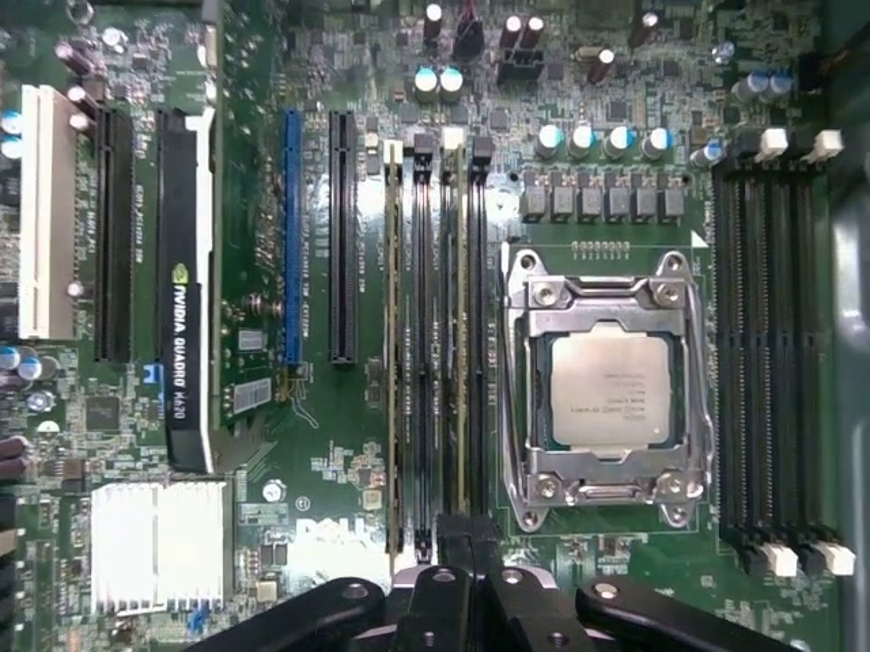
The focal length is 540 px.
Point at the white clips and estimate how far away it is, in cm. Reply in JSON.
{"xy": [453, 137], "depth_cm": 18.1}
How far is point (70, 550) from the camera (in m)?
0.190
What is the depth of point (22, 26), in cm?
19.4
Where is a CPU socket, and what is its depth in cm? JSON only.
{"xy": [608, 387], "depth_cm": 19.3}
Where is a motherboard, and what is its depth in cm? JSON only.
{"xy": [340, 503], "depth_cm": 19.5}
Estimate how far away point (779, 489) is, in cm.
19.7
